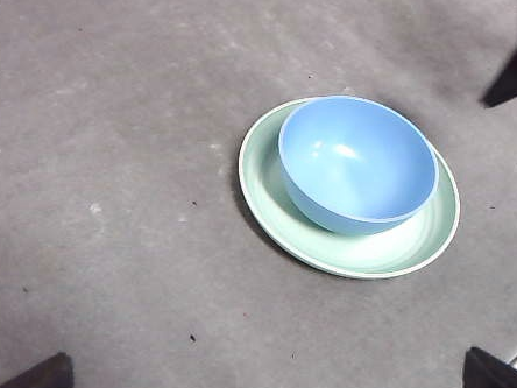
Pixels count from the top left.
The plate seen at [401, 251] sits 35.1 cm from the gripper's fingertips.
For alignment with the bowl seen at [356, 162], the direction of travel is right.
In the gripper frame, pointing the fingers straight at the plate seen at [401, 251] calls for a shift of 11.1 cm right and 9.9 cm down.
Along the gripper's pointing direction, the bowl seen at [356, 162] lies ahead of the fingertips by 38.5 cm.
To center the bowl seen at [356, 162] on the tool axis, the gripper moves 8.0 cm right and 3.6 cm down.
